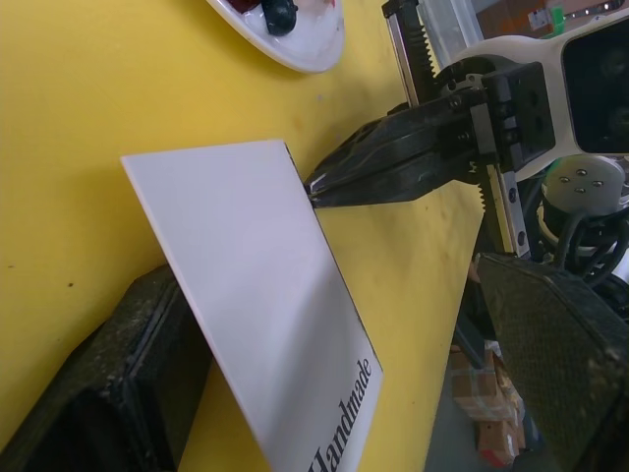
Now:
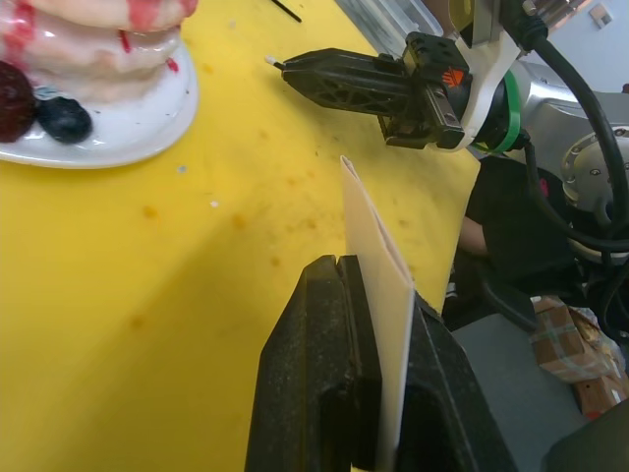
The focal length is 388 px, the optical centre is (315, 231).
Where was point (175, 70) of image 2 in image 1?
[333, 5]
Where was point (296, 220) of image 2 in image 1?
hidden
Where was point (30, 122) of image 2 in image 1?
[258, 2]
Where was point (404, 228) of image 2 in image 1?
[444, 221]
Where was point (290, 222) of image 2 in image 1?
hidden
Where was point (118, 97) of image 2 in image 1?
[306, 9]
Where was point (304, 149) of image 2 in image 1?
hidden
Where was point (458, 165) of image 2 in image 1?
hidden
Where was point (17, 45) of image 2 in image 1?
out of view
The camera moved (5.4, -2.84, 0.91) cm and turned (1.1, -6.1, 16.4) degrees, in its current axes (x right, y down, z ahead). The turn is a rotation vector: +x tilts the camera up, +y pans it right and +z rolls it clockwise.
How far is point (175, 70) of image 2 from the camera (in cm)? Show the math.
In image 1: (333, 5)
Lens distortion: small
With the camera's turn undone = (333, 5) rotated by (-1.1, 6.1, -16.4) degrees = (310, 13)
Parallax in x = 310 - 175 = 135 px
Pixels from centre = 310 - 315 = -5 px
Depth = (focal length * move right - pixels from centre * move ahead) / parallax = (388 * 5.4 - (-5) * 0.91) / 135 = (2095.2 - (-4.55)) / 135 = 2099.75 / 135 = 15.6 cm
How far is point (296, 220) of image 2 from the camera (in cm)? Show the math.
In image 1: hidden, so can't triangulate
Depth ~ 18.0 cm
